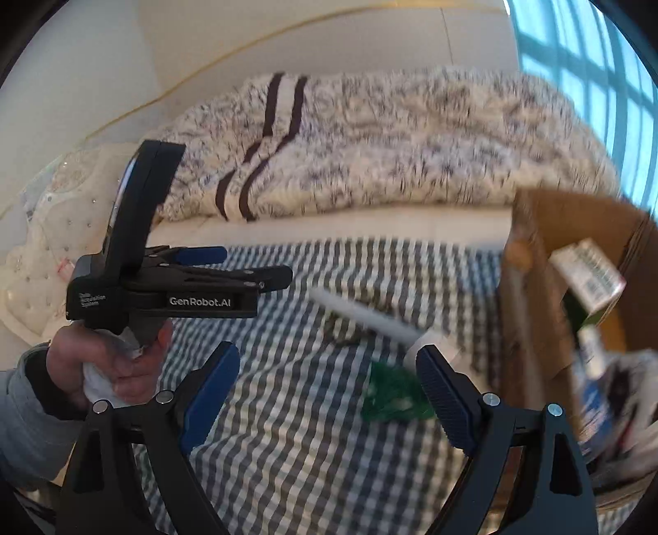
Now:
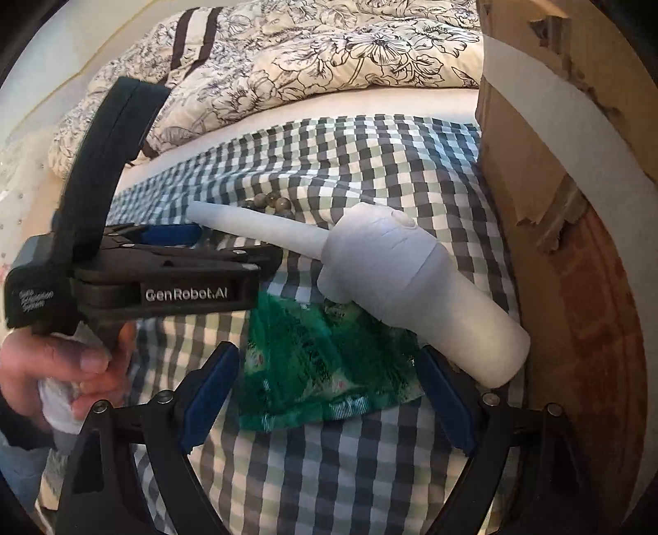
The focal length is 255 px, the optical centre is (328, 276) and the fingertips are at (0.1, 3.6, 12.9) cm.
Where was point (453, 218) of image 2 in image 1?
[476, 328]
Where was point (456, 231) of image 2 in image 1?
[476, 336]
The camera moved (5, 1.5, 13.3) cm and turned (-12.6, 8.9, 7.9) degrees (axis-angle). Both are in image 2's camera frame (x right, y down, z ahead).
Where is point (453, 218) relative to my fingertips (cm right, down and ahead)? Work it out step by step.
In image 1: (476, 328)
Lens distortion: too large to triangulate
Estimated depth: about 13.5 cm
Right of the camera: about 7.4 cm
Down from the camera: about -3.4 cm
Offset = (right, down, depth) - fingertips = (7.4, -3.4, 13.5) - (0.1, 3.6, 12.9) = (7.3, -7.0, 0.6) cm
Between the fingers? no
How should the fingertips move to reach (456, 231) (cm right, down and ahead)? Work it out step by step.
In image 1: (476, 336)
Lens distortion: too large to triangulate
Estimated depth: about 13.1 cm
Right of the camera: about 7.3 cm
Down from the camera: about -2.6 cm
Offset = (right, down, depth) - fingertips = (7.3, -2.6, 13.1) - (0.1, 3.6, 12.9) = (7.2, -6.2, 0.2) cm
Between the fingers? no
